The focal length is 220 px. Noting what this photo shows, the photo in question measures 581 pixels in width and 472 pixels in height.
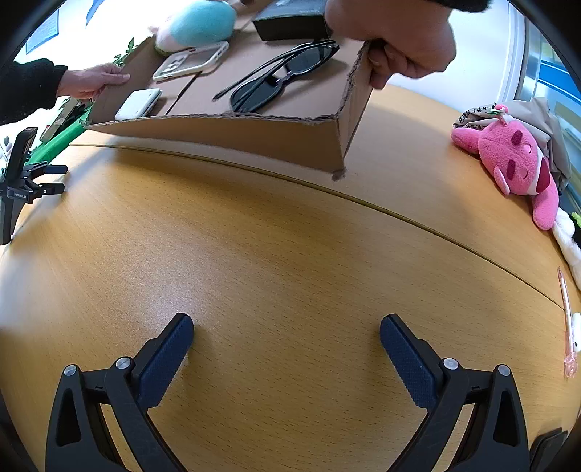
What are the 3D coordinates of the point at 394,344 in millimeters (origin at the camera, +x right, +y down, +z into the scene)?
(51, 45, 91)

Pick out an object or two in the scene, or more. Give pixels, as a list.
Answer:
- shallow cardboard tray (254, 139)
- pink plush toy (515, 163)
- black box (290, 21)
- pink pen (566, 320)
- pale phone case (189, 63)
- teal plush toy (199, 25)

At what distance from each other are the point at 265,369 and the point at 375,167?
206 mm

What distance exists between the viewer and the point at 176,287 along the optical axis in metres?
0.131

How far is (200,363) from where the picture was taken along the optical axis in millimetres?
106

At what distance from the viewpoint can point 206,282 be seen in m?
0.133

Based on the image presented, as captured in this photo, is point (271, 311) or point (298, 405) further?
point (271, 311)

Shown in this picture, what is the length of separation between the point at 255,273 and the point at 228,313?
0.030 metres

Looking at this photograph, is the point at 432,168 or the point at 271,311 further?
the point at 432,168

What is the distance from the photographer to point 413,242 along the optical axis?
0.150 metres

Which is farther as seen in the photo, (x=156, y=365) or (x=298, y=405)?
(x=298, y=405)

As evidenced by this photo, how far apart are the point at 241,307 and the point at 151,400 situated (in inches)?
2.98

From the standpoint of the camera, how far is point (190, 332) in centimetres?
10.8

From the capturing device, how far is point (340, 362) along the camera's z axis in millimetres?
107

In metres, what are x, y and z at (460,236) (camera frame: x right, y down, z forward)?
(0.154, -0.012, 0.153)

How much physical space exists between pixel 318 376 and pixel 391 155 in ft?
0.776

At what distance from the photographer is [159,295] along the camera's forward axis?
127 mm

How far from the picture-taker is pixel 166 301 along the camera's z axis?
12.5cm
